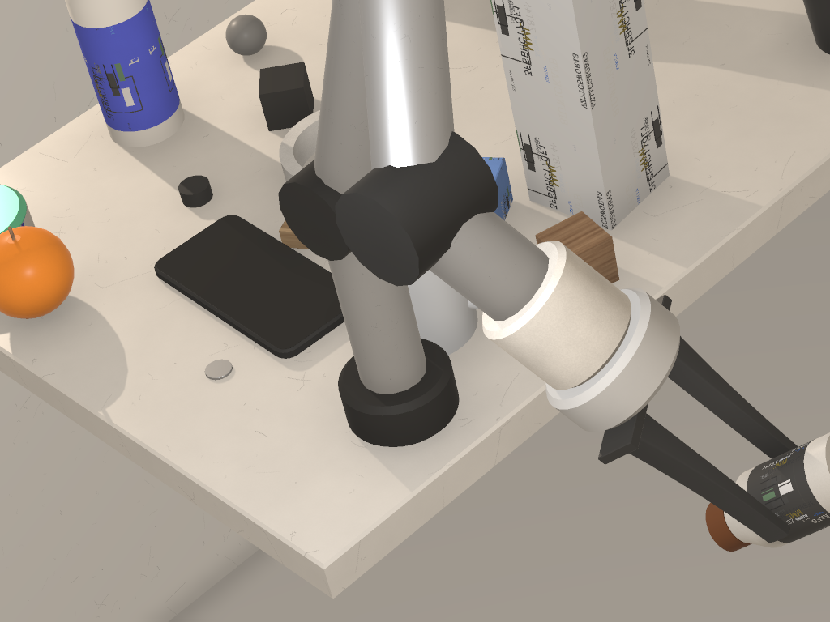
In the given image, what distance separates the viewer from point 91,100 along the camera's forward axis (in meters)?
2.287

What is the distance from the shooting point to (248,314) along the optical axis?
1.592m

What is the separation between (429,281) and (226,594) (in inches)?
48.64

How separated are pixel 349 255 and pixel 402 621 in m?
1.244

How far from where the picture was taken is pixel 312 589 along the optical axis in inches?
104.08

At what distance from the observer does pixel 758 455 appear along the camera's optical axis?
2.672 m

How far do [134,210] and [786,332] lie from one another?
1278 millimetres

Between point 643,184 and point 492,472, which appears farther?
point 492,472

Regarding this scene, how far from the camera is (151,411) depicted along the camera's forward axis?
1.548m

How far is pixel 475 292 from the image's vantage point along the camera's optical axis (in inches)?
46.10

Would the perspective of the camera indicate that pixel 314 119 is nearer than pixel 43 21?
Yes

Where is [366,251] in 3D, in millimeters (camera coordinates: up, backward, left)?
(29, -1163, 24)

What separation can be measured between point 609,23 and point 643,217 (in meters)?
0.151

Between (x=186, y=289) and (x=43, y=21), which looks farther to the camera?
(x=43, y=21)

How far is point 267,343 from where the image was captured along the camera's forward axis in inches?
61.66

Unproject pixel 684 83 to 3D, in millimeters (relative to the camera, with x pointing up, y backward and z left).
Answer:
(165, -1714, -195)

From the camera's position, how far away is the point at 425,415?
1462 mm

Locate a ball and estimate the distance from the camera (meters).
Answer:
(246,35), 1.827 meters

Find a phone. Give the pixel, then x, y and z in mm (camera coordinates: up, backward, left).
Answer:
(255, 285), at (17, -1615, 109)
